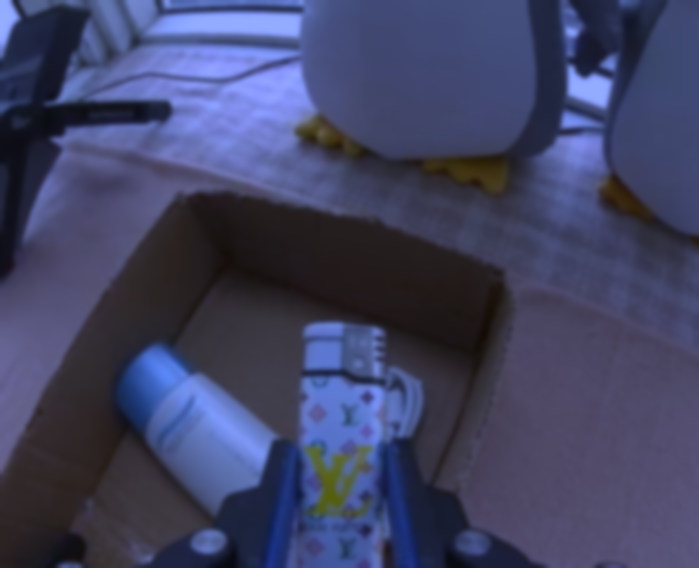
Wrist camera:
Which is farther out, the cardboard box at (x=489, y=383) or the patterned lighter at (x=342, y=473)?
The cardboard box
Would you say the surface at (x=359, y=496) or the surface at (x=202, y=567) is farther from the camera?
The surface at (x=359, y=496)
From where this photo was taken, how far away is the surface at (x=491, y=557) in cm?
6.7cm
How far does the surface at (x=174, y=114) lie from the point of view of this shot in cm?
37.7cm
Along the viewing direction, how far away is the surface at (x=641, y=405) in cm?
20.0cm
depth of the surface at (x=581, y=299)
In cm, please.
23.5cm
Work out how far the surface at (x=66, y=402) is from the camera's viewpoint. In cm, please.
18.2cm
